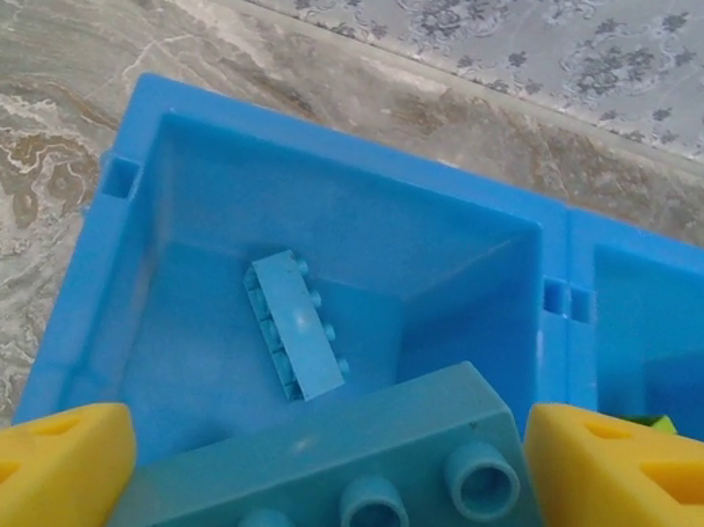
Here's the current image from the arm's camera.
Query: Tell me the distance between the camera and the light blue lego at (312, 466). Use millimetres. Just the number.
Result: 73
Query: What is the lateral distance, with direction, from the gripper tips to the light blue lego at (312, 466) in millimetres? Just the number. Positive means left.
Result: +2
